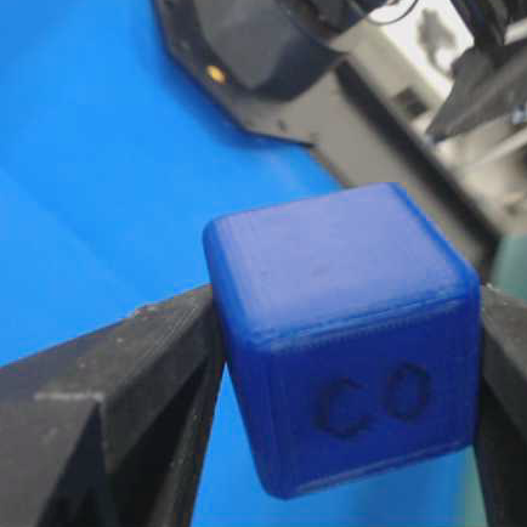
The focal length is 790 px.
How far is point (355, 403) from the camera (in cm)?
12.6
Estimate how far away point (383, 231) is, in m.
0.142
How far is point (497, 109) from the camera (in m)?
0.308
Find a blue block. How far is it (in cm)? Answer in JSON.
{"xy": [346, 301], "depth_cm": 12.2}
